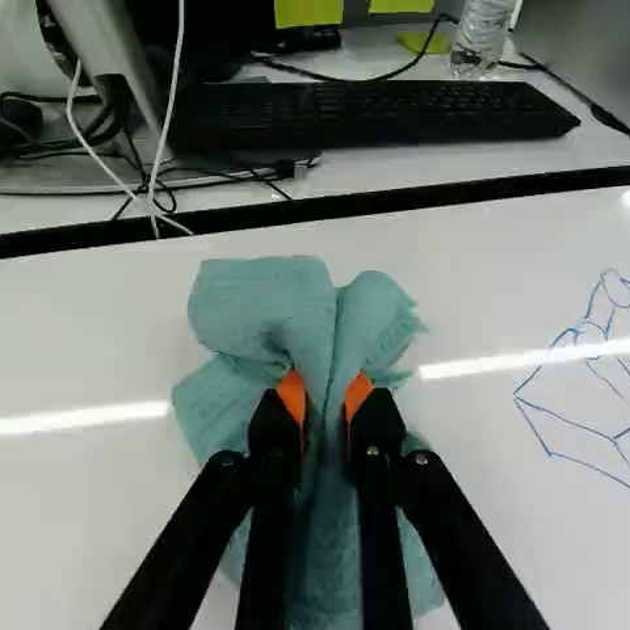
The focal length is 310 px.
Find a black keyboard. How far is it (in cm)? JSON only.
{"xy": [379, 114], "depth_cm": 33.2}
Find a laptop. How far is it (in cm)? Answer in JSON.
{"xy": [621, 59], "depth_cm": 34.9}
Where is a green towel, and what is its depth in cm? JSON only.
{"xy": [268, 309], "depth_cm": 17.0}
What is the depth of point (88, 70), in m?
0.24
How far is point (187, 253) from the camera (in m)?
0.27
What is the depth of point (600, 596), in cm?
15.3
